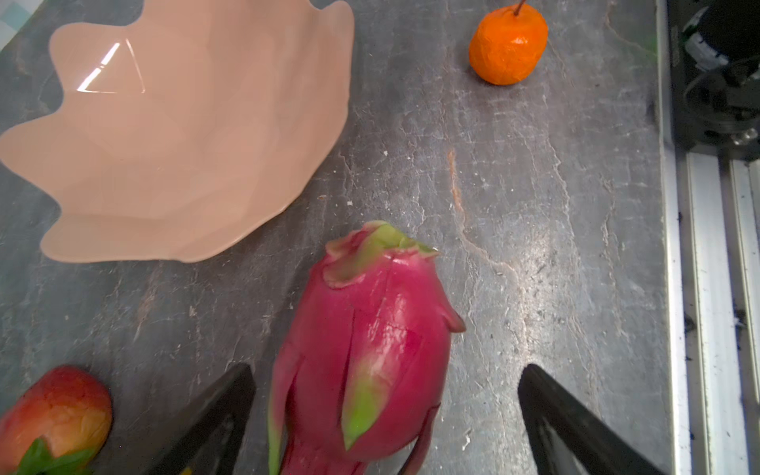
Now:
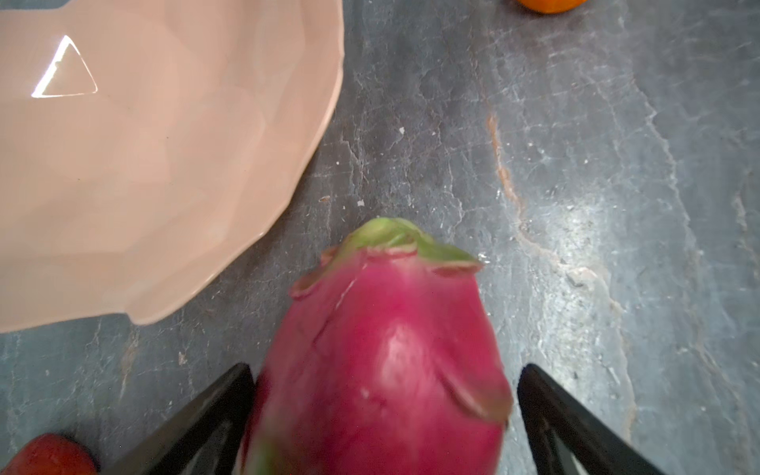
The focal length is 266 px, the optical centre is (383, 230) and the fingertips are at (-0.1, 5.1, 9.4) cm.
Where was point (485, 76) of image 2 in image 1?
[449, 122]
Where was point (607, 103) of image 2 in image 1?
[529, 152]
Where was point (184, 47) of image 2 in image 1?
[219, 67]
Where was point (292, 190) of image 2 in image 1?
[302, 187]
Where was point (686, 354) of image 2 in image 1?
[563, 325]
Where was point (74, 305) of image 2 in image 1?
[127, 251]
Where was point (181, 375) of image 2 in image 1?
[190, 324]
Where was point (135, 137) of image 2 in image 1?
[170, 132]
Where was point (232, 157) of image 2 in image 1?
[250, 158]
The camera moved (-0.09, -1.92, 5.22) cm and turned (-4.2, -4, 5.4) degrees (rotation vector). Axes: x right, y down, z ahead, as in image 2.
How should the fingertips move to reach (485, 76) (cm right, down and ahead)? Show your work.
Same point in image 1: (449, 122)
Lens distortion: small
Without the rotation = (449, 122) rotated by (4.2, 4, -5.4) degrees = (460, 89)
Parallax in x = 460 - 485 = -25 px
Pixels from centre = 460 - 383 = 77 px
Depth = (focal length * move right - pixels from centre * move ahead) / parallax = (266 * (-0.09) - 77 * 5.22) / (-25) = (-23.94 - 401.94) / (-25) = -425.88 / (-25) = 17.0 cm
Right of the camera ≈ 6.5 cm
Down from the camera ≈ -9.2 cm
From the fingertips = (right, down, depth) - fingertips = (6.5, -9.2, 17.0) - (-0.1, 5.1, 9.4) = (6.6, -14.3, 7.6) cm
Between the fingers? no
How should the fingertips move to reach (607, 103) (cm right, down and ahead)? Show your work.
Same point in image 1: (529, 152)
Lens distortion: small
Without the rotation = (529, 152) rotated by (4.2, 4, -5.4) degrees = (549, 111)
Parallax in x = 549 - 607 = -58 px
Pixels from centre = 549 - 383 = 166 px
Depth = (focal length * move right - pixels from centre * move ahead) / parallax = (266 * (-0.09) - 166 * 5.22) / (-58) = (-23.94 - 866.52) / (-58) = -890.46 / (-58) = 15.4 cm
Right of the camera ≈ 13.0 cm
Down from the camera ≈ -6.9 cm
From the fingertips = (right, down, depth) - fingertips = (13.0, -6.9, 15.4) - (-0.1, 5.1, 9.4) = (13.1, -12.0, 6.0) cm
Between the fingers? no
